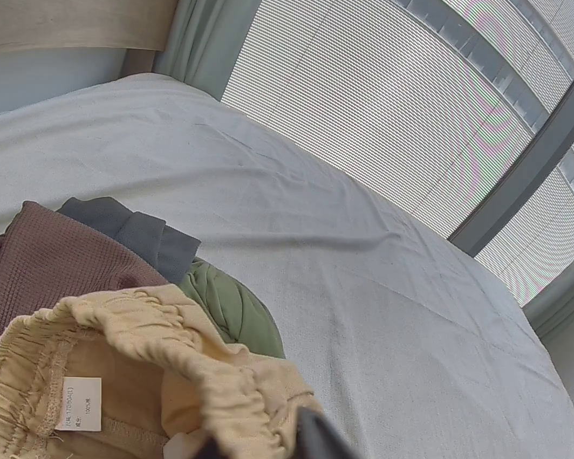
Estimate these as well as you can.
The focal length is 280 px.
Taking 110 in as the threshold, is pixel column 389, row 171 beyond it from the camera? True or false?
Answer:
False.
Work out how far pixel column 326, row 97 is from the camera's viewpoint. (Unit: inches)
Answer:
41.7 in.
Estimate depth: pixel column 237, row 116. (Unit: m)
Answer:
0.912 m.
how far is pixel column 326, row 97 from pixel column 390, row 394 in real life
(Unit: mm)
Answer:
1048 mm.
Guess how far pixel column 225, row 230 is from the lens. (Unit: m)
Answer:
0.375 m.
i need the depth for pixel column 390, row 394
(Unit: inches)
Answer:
11.6 in.
